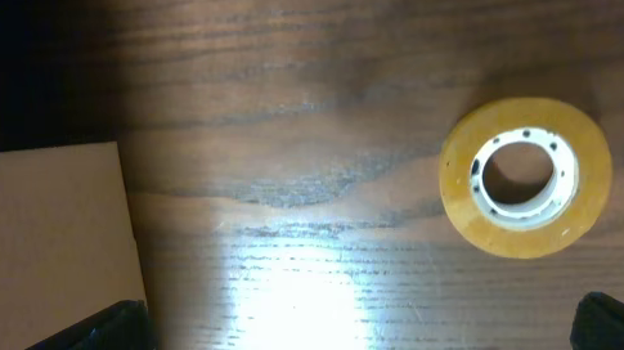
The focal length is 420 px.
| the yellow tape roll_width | 0.055 m |
